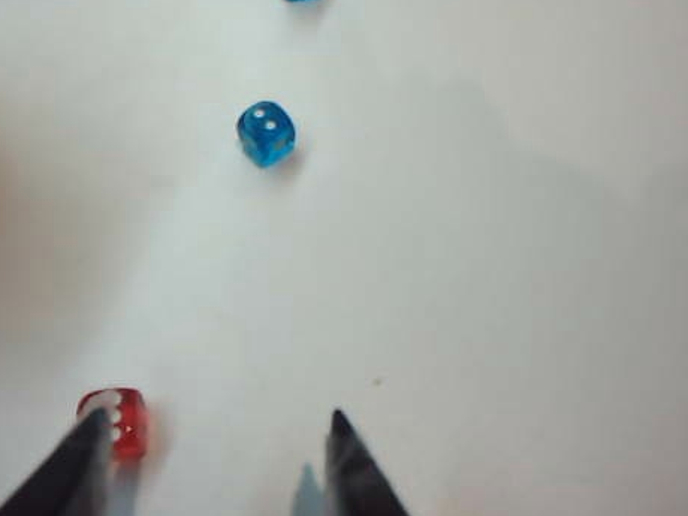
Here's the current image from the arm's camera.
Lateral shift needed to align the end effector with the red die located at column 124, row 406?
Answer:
Left 2.2 centimeters
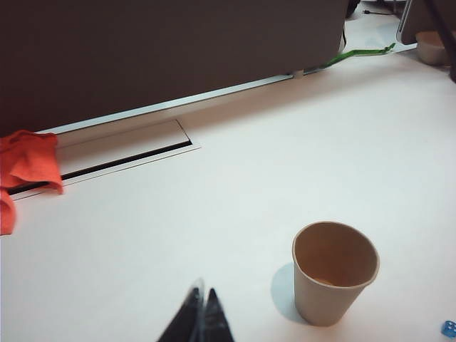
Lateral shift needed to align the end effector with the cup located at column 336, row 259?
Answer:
Right 11.5 centimeters
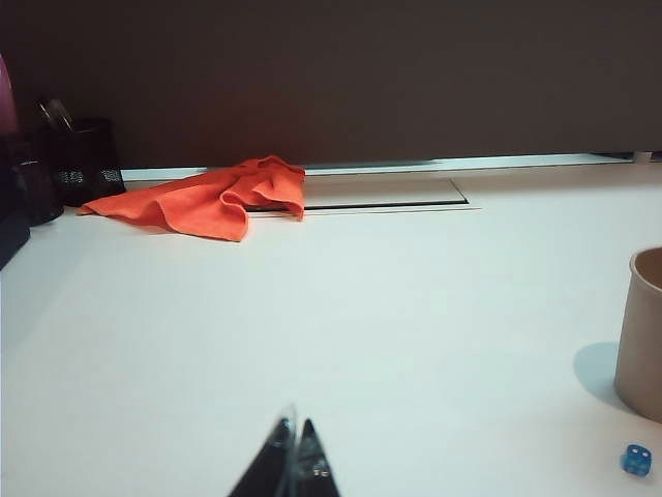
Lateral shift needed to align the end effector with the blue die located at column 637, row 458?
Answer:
Right 17.1 centimeters
